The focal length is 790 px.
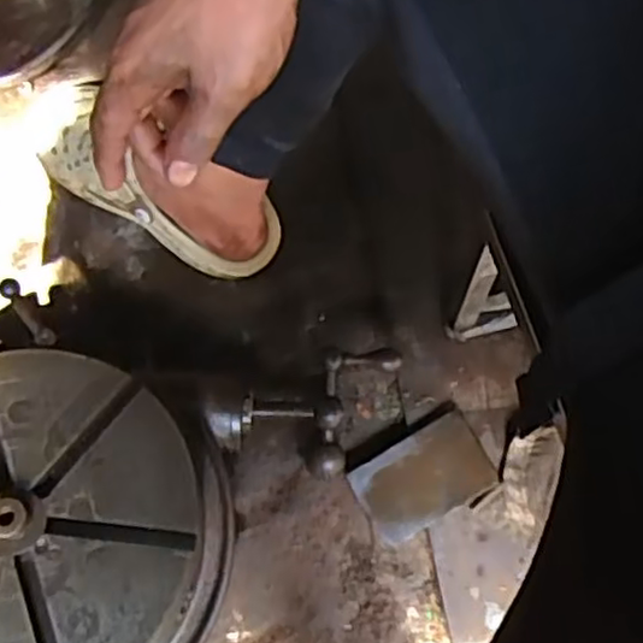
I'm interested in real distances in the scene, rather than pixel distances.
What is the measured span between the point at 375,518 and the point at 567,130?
1.340 feet

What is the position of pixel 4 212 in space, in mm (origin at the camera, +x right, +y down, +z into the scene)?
(-320, -110, 790)

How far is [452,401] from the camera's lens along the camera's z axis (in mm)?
704

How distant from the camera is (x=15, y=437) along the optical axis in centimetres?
57.7

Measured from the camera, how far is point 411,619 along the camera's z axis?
2.142ft

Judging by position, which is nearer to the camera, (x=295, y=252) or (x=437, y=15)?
(x=437, y=15)

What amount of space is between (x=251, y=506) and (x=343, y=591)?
0.344ft

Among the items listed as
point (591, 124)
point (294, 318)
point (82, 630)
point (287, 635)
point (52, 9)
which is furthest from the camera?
point (52, 9)

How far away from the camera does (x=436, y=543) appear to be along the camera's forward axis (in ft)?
2.21

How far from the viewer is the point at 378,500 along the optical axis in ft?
2.21

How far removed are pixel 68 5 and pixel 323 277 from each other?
0.45 metres

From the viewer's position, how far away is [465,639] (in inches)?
25.37

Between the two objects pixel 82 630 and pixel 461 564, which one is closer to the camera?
pixel 82 630

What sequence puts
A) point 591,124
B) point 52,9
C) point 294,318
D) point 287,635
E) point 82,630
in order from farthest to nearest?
point 52,9 → point 294,318 → point 287,635 → point 82,630 → point 591,124

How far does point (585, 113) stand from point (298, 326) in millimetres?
425

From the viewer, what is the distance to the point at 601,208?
343 mm

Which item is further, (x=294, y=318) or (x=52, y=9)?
(x=52, y=9)

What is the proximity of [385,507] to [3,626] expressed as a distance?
0.30 meters

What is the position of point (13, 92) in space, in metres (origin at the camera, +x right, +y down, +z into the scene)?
(-0.334, -0.249, 0.843)

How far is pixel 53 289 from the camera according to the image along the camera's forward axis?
0.76 m

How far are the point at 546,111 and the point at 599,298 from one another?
9.6cm

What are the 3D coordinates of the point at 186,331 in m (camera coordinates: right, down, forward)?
(-0.126, 0.009, 0.735)

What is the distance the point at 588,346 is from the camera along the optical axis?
1.091ft
